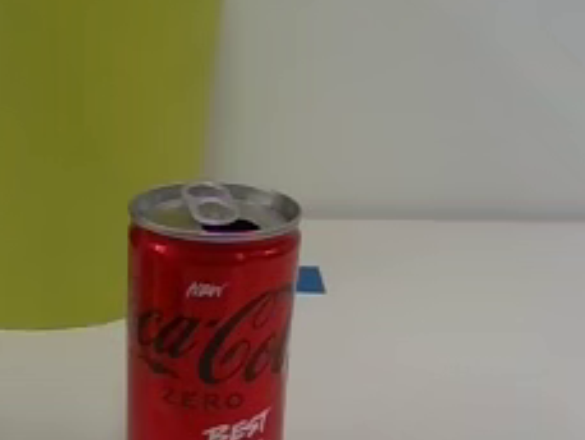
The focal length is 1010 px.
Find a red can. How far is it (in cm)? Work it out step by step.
Position in the image: (210, 310)
Endpoints: (128, 354), (284, 362)
Span in the image = sqrt((284 - 128)^2 + (362 - 354)^2) = 156 px
Real span: about 4.7 cm
Distance from the camera = focal length * real span / span in the image = 1010 * 4.7 / 156 = 30.4 cm
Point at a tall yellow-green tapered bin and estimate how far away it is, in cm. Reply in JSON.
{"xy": [21, 14], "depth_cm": 39.8}
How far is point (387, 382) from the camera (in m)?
0.430
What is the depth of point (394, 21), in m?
0.574
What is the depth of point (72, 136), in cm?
42.8
